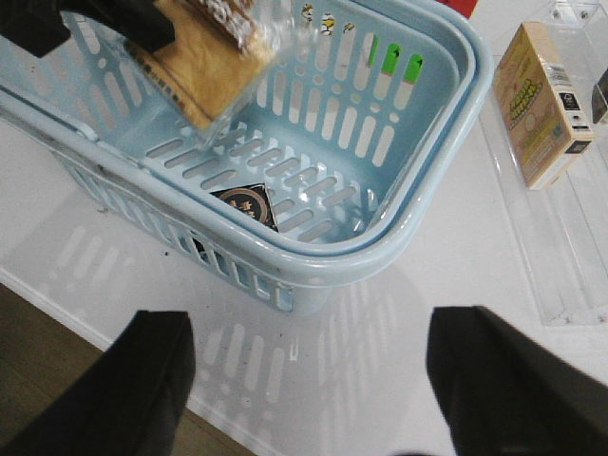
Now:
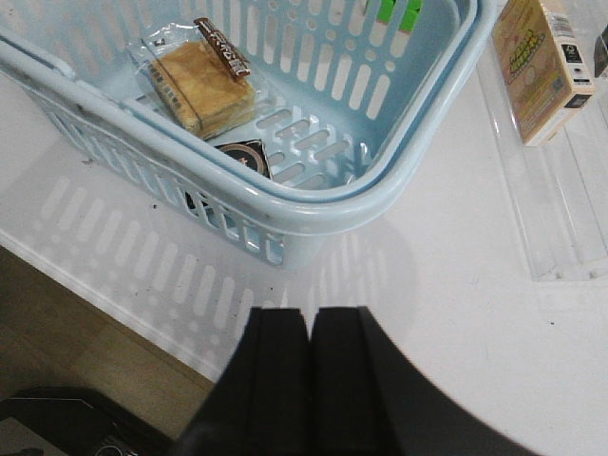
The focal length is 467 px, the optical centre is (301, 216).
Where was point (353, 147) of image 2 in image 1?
[360, 193]
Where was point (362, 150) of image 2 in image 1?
[369, 196]
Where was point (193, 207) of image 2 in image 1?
[204, 255]
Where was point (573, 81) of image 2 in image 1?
[572, 128]
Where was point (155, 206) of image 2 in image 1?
[167, 253]
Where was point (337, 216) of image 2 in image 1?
[346, 269]
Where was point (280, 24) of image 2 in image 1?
[288, 79]
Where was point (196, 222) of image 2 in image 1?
[207, 269]
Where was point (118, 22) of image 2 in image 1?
[135, 79]
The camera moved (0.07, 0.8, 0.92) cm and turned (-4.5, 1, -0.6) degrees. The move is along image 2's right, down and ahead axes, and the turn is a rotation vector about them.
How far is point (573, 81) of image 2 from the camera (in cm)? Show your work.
Same point in image 1: (572, 128)
Lens distortion: small
With the camera's turn undone = (572, 128) rotated by (4.5, -1, 0.6) degrees = (567, 93)
Shift in y = 93 - 81 = 12 px
Pixels from centre = 93 - 216 = -123 px
Depth = (focal length × move down - pixels from centre × move ahead) / shift = (467 × 0.8 - (-123) × 0.92) / 12 = (373.6 - (-113.16)) / 12 = 486.76 / 12 = 40.6 cm
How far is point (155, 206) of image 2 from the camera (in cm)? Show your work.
Same point in image 1: (167, 253)
Lens distortion: small
With the camera's turn undone = (167, 253) rotated by (4.5, -1, 0.6) degrees = (158, 215)
Shift in y = 215 - 206 = 9 px, too small to triangulate
Depth by eye ≈ 41.4 cm
